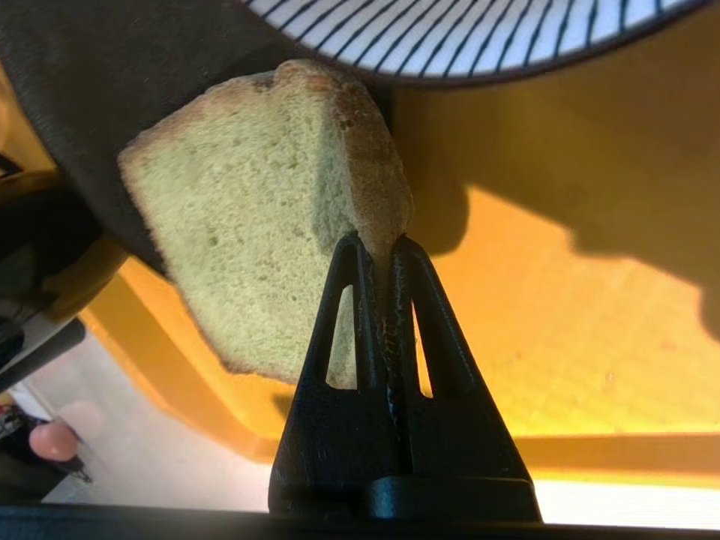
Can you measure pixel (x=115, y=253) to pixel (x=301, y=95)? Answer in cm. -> roughly 18.5 centimeters
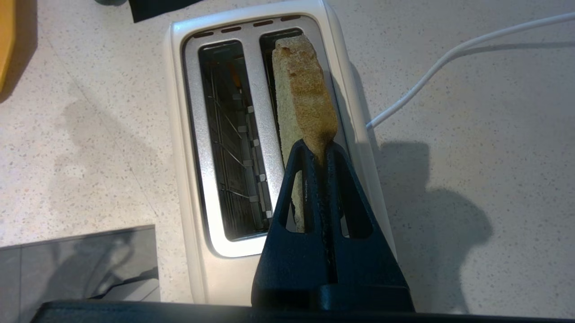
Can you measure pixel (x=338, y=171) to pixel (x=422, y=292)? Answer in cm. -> roughly 28.5 centimeters
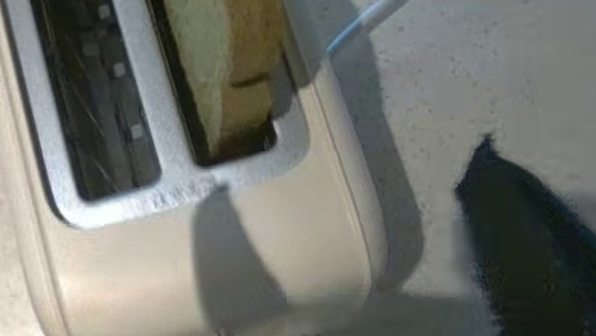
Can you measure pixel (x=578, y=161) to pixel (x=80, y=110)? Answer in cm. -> roughly 28.9 centimeters
